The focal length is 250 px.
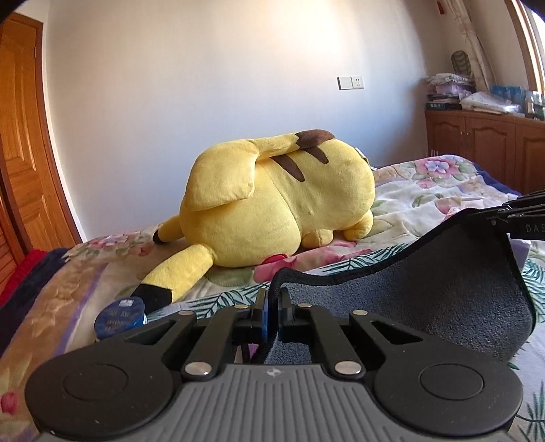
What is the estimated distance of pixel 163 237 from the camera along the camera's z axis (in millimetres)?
570

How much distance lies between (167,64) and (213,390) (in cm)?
155.8

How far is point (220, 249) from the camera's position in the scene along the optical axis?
410 mm

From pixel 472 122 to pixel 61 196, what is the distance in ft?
8.338

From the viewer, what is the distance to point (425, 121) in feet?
4.771

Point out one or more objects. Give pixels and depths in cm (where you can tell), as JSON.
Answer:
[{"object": "big yellow plush toy", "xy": [279, 211], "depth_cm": 43.3}, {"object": "cabinet", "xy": [494, 146]}, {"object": "blue cup", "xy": [119, 318], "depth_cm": 23.1}, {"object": "towel", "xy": [426, 292]}, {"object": "floral bedspread", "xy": [426, 190], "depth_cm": 63.0}]

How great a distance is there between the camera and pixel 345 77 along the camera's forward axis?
4.215 ft

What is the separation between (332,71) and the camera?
126.2cm

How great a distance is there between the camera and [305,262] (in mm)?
426

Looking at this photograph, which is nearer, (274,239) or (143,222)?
(274,239)

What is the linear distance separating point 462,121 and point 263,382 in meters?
1.722

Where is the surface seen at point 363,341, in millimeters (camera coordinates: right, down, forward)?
(30, 36, 77)

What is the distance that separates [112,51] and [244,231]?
4.986 feet

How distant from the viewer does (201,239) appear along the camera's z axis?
0.409 meters

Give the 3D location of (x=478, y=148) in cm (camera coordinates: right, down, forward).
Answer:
(119.5, -51.4, 105.8)

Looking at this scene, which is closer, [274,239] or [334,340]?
[334,340]

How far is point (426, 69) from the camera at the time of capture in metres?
1.287

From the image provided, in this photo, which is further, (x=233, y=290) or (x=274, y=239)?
(x=274, y=239)
